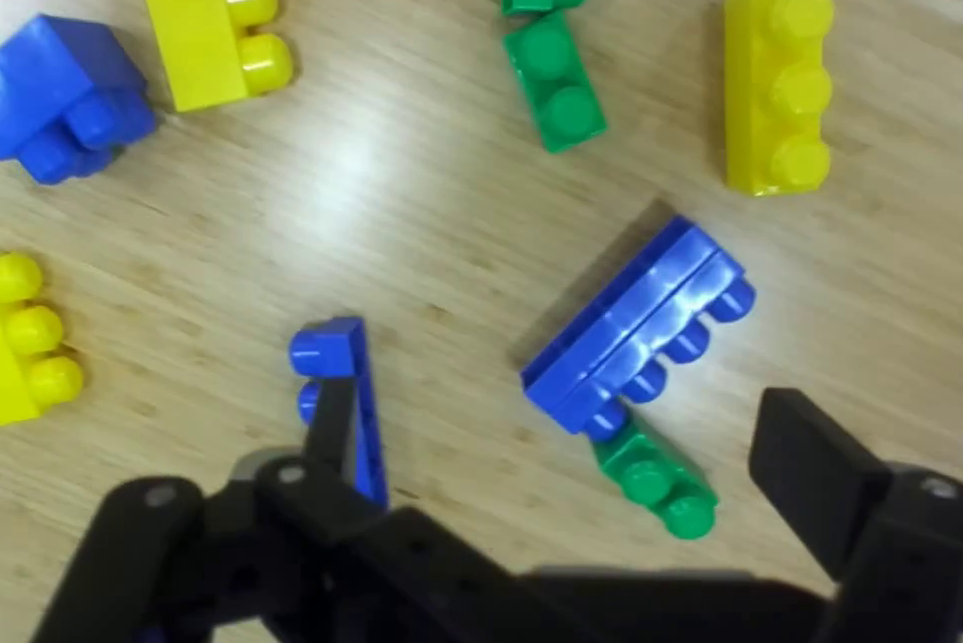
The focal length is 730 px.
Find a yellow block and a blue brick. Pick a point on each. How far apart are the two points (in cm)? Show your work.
Yellow block: at (772, 90), depth: about 33.5 cm
Blue brick: at (635, 326), depth: about 38.7 cm
Difference across the image: about 11.8 cm
Depth difference = 38.7 - 33.5 = 5.2 cm
Straight-line distance = sqrt(difference across the image^2 + depth difference^2) = sqrt(11.8^2 + 5.2^2) = 12.9 cm
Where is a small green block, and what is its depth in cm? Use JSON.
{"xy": [656, 479], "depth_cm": 38.8}
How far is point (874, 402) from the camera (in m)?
0.433
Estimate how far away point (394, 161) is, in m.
0.400
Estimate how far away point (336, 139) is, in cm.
39.9
